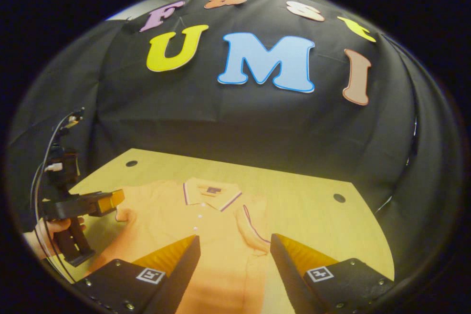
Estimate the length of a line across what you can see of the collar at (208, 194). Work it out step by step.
Physical size ≈ 15.2 cm
Opposite edges: (183, 190), (236, 199)
Size in pixels = √((236 - 183)² + (199 - 190)²) = 54 px
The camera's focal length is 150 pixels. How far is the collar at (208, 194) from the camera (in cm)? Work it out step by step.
Distance = focal length × physical size / size in pixels = 150 × 15.2 / 54 = 42.2 cm
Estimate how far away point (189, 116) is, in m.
0.55
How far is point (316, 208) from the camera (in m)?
0.41
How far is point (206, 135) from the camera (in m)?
0.58
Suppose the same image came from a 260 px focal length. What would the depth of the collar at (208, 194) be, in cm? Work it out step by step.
Distance = focal length × physical size / size in pixels = 260 × 15.2 / 54 = 73.2 cm
